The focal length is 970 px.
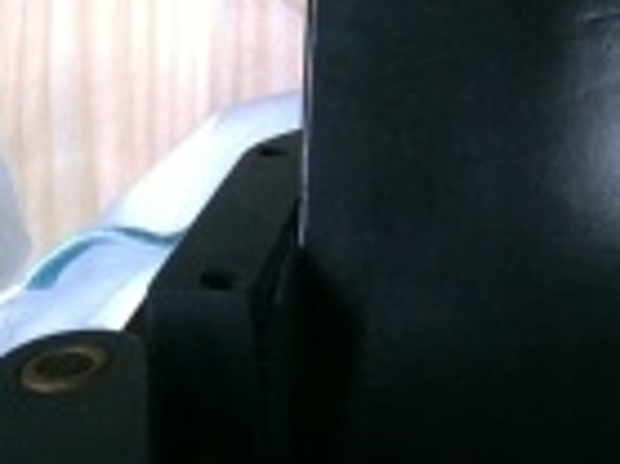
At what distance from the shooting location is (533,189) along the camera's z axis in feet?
0.273

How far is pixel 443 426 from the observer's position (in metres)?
0.082

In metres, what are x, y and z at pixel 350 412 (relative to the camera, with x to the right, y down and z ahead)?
(0.004, 0.015, 0.084)

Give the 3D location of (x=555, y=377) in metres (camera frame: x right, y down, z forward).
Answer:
(0.021, 0.012, 0.080)

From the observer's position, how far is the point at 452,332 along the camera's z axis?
8.3cm

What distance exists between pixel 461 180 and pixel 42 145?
0.254 metres

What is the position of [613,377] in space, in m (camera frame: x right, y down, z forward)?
(0.026, 0.012, 0.079)

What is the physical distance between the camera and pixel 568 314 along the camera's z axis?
0.081 m

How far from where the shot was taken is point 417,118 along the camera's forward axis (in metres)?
0.087

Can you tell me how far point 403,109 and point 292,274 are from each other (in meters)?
0.018

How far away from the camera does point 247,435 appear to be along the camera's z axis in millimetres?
82

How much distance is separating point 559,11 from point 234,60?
21.7 cm

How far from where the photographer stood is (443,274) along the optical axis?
0.084 meters

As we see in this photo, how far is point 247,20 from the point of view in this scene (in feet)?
0.966

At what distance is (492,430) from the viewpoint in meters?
0.081
